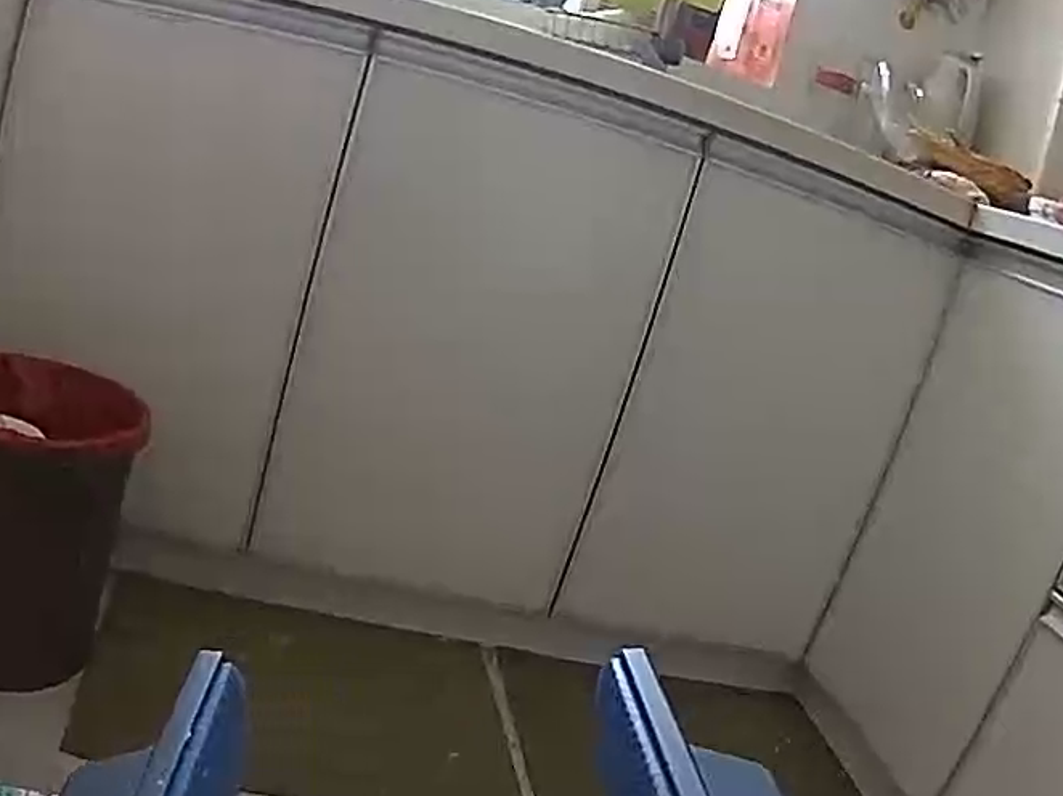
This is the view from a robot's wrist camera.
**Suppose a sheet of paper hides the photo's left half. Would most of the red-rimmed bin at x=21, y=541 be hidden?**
yes

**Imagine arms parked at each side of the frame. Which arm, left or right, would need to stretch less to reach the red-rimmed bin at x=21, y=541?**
left

